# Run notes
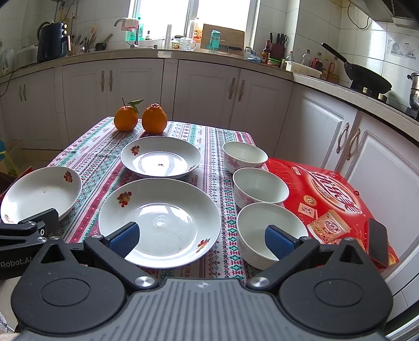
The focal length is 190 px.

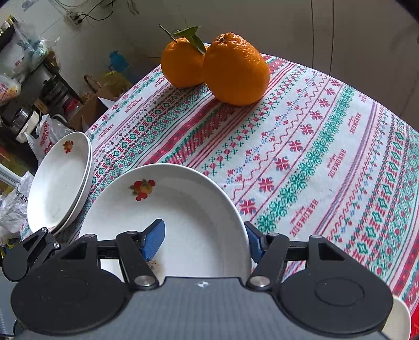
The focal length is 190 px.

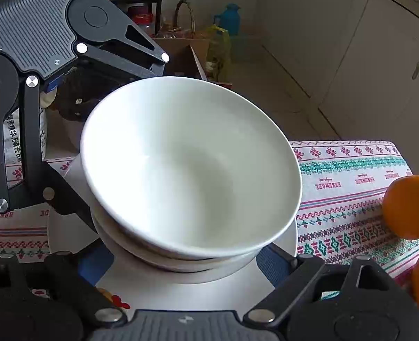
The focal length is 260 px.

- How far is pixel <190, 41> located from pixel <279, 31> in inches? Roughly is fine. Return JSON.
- {"result_in": 29}
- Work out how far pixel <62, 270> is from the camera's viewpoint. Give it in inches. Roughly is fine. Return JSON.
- {"result_in": 3}
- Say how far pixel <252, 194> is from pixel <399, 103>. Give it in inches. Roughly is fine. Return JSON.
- {"result_in": 38}
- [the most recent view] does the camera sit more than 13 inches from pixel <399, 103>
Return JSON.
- {"result": true}
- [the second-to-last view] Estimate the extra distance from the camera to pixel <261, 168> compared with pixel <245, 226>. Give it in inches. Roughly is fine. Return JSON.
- {"result_in": 3}
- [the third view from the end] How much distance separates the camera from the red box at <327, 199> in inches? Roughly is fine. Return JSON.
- {"result_in": 18}
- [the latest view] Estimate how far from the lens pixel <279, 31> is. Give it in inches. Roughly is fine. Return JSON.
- {"result_in": 53}
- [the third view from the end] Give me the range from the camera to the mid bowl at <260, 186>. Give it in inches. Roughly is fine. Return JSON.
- {"result_in": 15}
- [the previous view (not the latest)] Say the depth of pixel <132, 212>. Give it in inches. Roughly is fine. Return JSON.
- {"result_in": 7}
